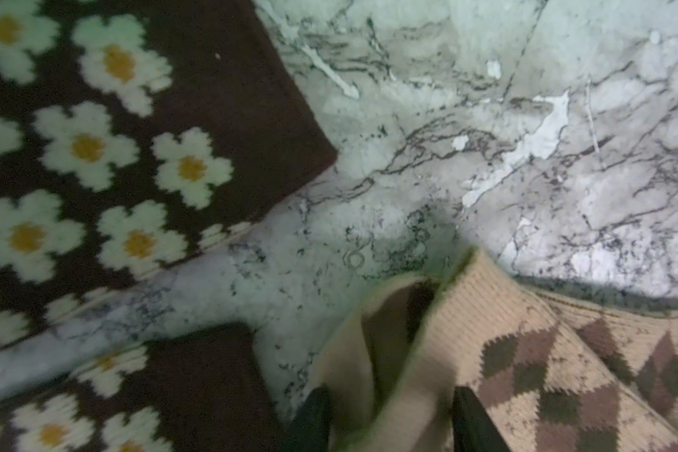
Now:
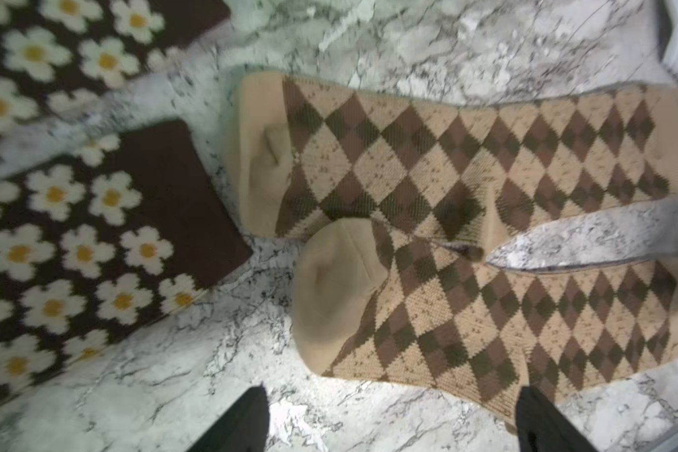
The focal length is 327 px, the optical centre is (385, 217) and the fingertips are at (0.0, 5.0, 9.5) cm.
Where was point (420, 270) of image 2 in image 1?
out of view
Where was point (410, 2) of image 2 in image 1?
[618, 125]
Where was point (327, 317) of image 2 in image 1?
out of view
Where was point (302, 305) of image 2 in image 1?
out of view
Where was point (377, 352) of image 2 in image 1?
out of view
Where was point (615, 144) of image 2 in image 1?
out of view
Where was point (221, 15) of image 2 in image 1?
[321, 163]
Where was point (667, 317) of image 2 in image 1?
out of view
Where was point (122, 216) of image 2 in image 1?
out of view
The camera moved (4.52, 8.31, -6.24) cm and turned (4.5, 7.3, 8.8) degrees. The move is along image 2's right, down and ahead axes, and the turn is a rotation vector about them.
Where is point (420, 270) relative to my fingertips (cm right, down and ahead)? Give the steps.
Match in image 1: out of view, so can't triangulate
Depth ~ 18.2 cm
Right of the camera ~ 1.9 cm
Down from the camera ~ 2.7 cm
From the fingertips = (right, down, depth) - fingertips = (1.9, 2.7, 18.2) - (0.0, 5.0, 9.5) = (1.9, -2.3, 8.7) cm
Is that point where the fingertips would close? no
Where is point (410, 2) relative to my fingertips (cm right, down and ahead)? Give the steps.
Match in image 1: (618, 125)
Lens distortion: small
Corrected for the turn = (618, 125) rotated by (-4.5, -7.3, -8.8) degrees = (543, 130)
Shift in x = 543 - 410 = 133 px
Pixels from centre = 543 - 385 = 158 px
Depth = (focal length * move right - pixels from centre * move ahead) / shift = (327 * 4.52 - 158 * (-6.24)) / 133 = (1478.04 - (-985.92)) / 133 = 2463.96 / 133 = 18.5 cm
Right of the camera ~ 1.4 cm
Down from the camera ~ -11.4 cm
From the fingertips = (right, down, depth) - fingertips = (1.4, -11.4, 18.5) - (0.0, 5.0, 9.5) = (1.4, -16.4, 9.0) cm
Is that point where the fingertips would close? no
